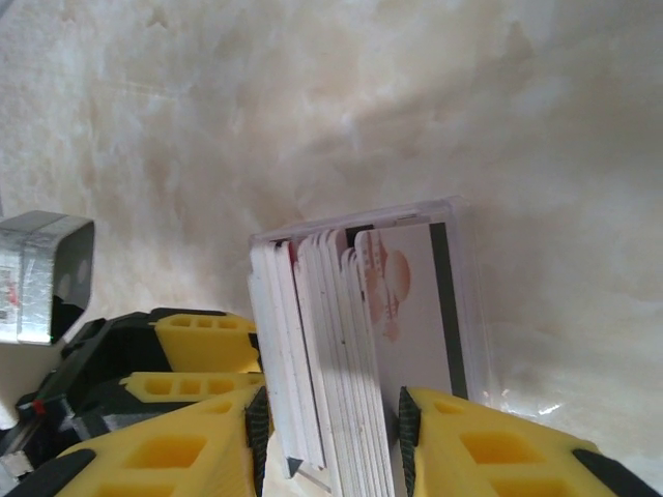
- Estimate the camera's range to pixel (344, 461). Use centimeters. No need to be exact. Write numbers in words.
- twelve centimetres
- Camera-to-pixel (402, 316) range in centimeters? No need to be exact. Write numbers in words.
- twelve centimetres
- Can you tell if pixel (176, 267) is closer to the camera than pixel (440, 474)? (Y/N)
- N
